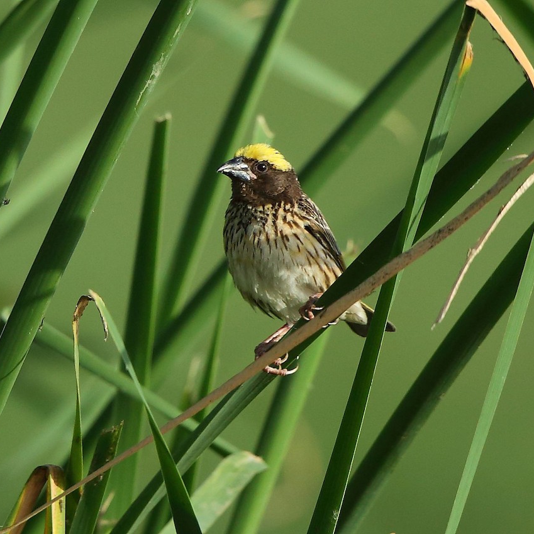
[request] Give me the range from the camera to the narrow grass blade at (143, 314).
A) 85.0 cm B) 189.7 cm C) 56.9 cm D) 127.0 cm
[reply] C) 56.9 cm
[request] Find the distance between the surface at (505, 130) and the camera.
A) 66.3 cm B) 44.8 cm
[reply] B) 44.8 cm
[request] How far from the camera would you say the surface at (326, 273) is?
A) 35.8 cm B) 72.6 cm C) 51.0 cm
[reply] B) 72.6 cm
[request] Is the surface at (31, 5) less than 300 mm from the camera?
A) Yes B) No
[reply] B) No
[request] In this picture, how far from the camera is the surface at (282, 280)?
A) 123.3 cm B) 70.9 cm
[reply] B) 70.9 cm
